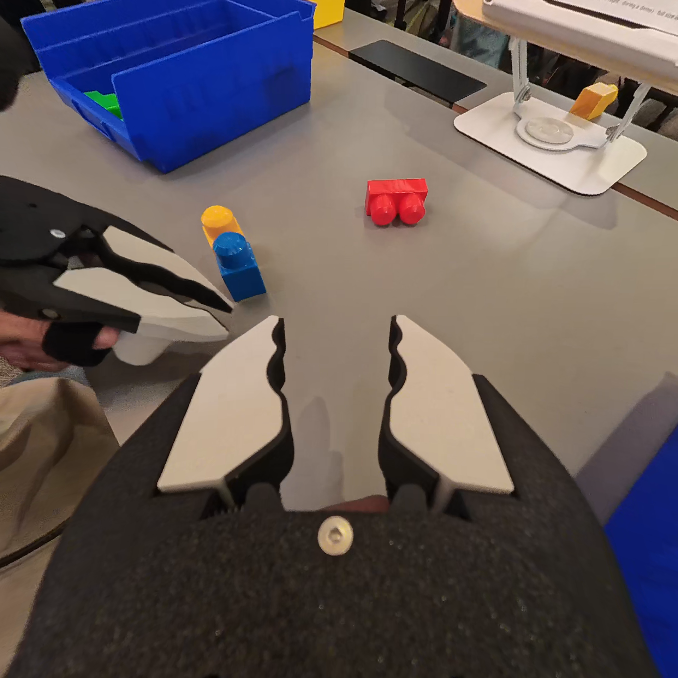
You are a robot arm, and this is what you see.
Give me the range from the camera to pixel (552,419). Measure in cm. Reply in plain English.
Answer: From the lens, pixel (552,419) is about 22.2 cm away.
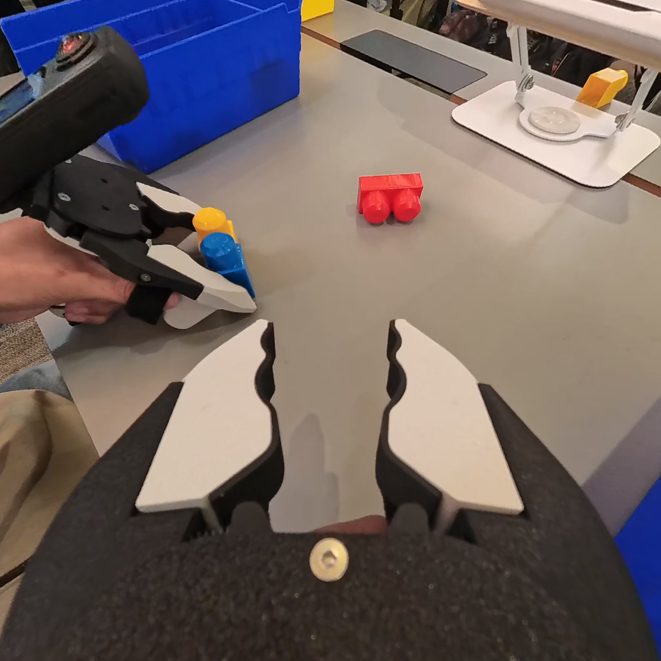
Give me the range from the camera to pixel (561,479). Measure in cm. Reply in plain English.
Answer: From the lens, pixel (561,479) is about 6.4 cm away.
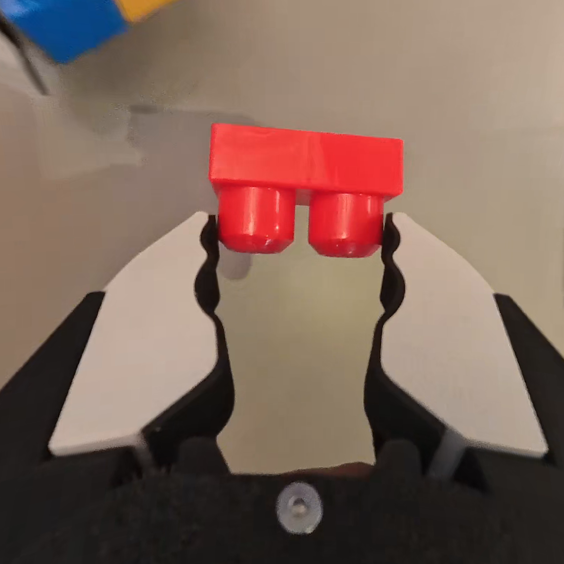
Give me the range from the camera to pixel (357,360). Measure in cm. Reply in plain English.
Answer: From the lens, pixel (357,360) is about 25.8 cm away.
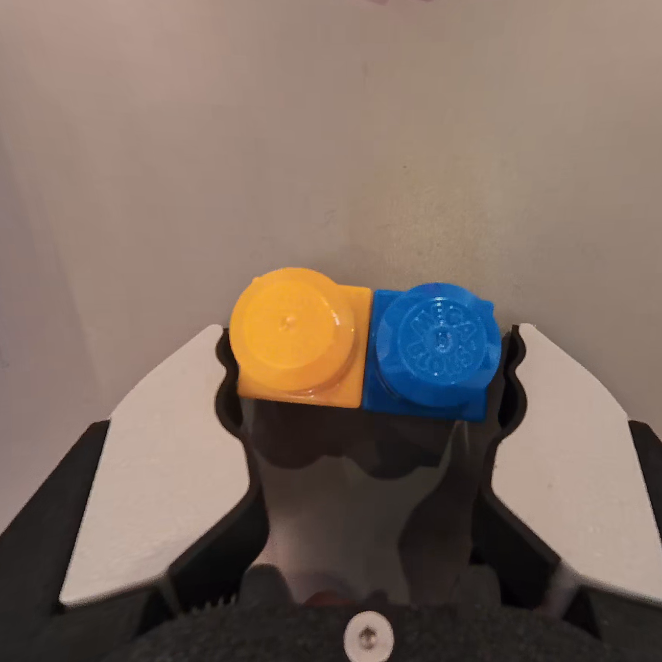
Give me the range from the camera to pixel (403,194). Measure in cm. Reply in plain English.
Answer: From the lens, pixel (403,194) is about 15.1 cm away.
